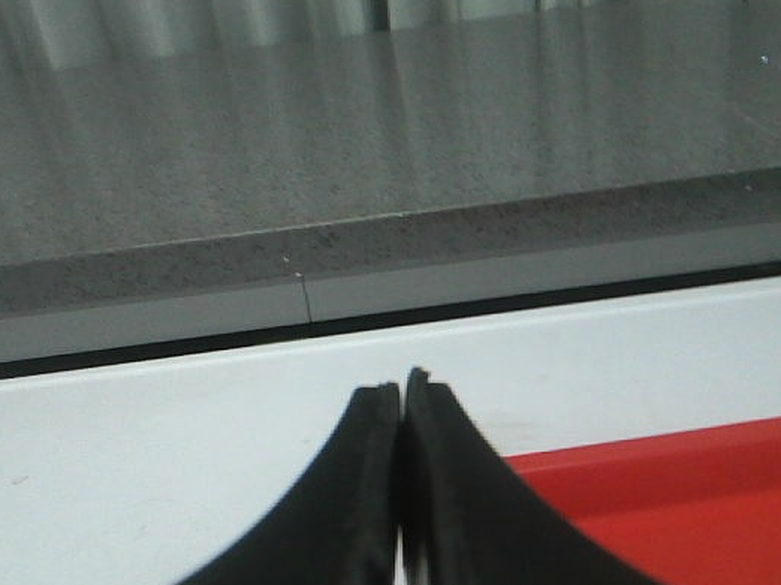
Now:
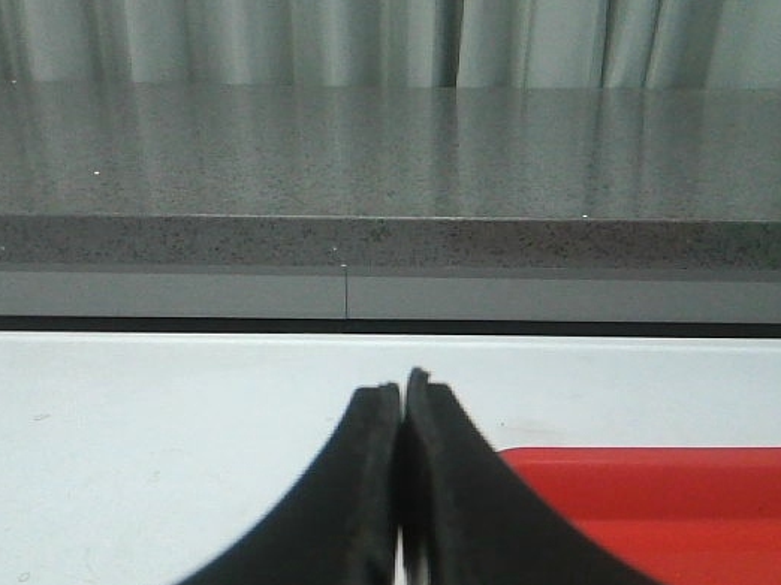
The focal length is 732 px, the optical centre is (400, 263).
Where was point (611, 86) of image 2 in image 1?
[547, 6]
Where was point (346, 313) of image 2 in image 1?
[309, 316]
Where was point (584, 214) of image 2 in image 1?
[530, 190]
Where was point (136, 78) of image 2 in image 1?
[56, 64]
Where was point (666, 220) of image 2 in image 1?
[611, 187]
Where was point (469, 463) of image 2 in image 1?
on the gripper
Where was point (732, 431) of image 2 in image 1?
[693, 395]
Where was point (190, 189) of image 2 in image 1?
[129, 211]
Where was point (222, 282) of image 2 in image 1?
[178, 305]
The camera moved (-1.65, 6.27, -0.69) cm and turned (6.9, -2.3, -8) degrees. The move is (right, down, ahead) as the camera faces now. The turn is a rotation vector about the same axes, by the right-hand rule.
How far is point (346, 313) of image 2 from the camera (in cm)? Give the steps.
Match in image 1: (309, 316)
Lens distortion: small
With the camera's turn undone = (309, 316) rotated by (-6.9, 2.3, 8) degrees = (325, 394)
Disparity in y = 394 - 313 = 81 px
Pixels from centre = 394 - 263 = 131 px
Depth = (focal length * move down - pixels from centre * move ahead) / disparity = (732 * 6.27 - 131 * (-0.69)) / 81 = (4589.64 - (-90.39)) / 81 = 4680.03 / 81 = 57.8 cm
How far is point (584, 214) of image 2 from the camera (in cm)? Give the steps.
Match in image 1: (530, 190)
Lens distortion: small
With the camera's turn undone = (530, 190) rotated by (-6.9, 2.3, 8) degrees = (563, 299)
Disparity in y = 299 - 214 = 85 px
Pixels from centre = 299 - 263 = 36 px
Depth = (focal length * move down - pixels from centre * move ahead) / disparity = (732 * 6.27 - 36 * (-0.69)) / 85 = (4589.64 - (-24.84)) / 85 = 4614.48 / 85 = 54.3 cm
